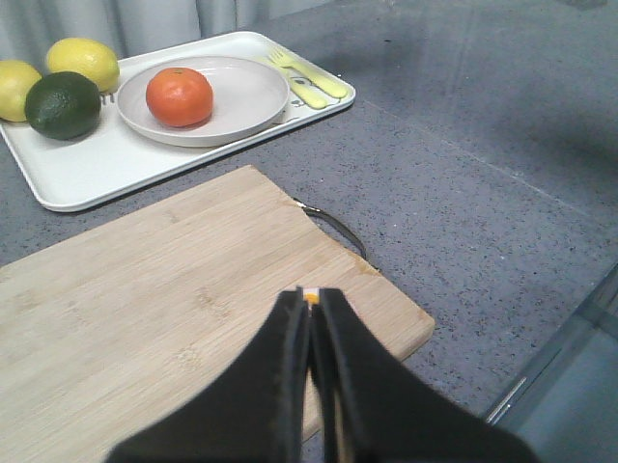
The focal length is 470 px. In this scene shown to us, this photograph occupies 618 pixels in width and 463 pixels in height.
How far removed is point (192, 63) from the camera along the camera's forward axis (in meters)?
0.626

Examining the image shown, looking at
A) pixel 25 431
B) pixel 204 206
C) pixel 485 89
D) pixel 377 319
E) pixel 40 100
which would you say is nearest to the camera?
pixel 25 431

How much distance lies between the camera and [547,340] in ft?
1.121

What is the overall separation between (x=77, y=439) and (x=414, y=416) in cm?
27.0

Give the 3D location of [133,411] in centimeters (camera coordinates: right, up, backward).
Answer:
(-10.4, -11.9, -28.2)

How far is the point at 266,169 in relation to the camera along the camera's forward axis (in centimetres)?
49.3

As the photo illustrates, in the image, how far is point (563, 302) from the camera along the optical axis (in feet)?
1.204

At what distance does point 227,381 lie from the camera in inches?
3.00

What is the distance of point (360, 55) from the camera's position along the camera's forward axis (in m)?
0.713

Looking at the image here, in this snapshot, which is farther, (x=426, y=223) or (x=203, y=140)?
(x=203, y=140)

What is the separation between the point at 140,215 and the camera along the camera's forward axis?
412 millimetres

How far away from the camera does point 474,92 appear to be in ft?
2.058

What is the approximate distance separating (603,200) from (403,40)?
415 millimetres

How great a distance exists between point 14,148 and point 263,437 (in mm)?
542

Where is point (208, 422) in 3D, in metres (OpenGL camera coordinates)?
(-0.014, -0.028, -0.064)

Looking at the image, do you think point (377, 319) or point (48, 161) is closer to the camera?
point (377, 319)

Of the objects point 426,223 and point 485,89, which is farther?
point 485,89

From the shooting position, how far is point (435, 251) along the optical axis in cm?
40.6

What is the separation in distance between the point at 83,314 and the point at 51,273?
0.173 ft

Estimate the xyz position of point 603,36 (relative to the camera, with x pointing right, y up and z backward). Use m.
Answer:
(0.478, 0.283, -0.776)

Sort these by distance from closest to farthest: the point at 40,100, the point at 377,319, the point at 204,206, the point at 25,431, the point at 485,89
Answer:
the point at 25,431 < the point at 377,319 < the point at 204,206 < the point at 40,100 < the point at 485,89

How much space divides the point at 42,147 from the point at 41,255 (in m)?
0.186

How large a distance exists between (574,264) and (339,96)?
0.331 meters
